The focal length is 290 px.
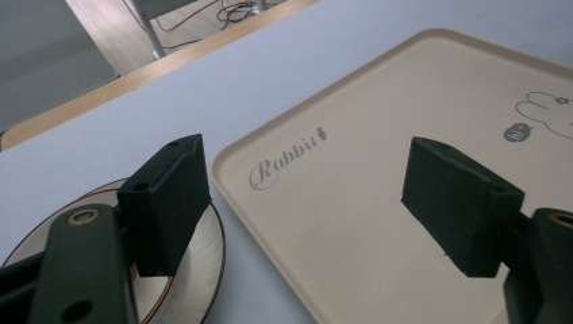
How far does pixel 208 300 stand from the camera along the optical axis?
0.648 ft

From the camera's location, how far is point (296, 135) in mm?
325

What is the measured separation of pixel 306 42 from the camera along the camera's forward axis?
1.500 feet

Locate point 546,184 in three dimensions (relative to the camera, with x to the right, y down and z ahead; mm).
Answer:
(223, 19, 250)

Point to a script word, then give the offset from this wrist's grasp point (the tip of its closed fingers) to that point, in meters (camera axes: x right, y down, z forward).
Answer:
(289,154), offset (-0.001, -0.003, 0.202)

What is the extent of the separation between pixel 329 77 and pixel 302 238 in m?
0.232

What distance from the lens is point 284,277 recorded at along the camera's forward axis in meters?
0.217

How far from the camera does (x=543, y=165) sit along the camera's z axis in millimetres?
261

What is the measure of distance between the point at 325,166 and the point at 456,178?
0.209 metres

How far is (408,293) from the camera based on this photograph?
210 mm

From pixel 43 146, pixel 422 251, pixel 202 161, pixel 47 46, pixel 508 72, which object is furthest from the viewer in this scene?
pixel 47 46

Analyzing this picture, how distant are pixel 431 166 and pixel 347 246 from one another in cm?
15.8

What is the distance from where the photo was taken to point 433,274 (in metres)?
0.216

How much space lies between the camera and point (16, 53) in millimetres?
1319

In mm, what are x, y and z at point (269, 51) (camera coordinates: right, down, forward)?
(-26, -171, 454)

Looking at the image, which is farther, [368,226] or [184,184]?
[368,226]

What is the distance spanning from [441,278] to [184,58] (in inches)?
19.70

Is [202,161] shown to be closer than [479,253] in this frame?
No
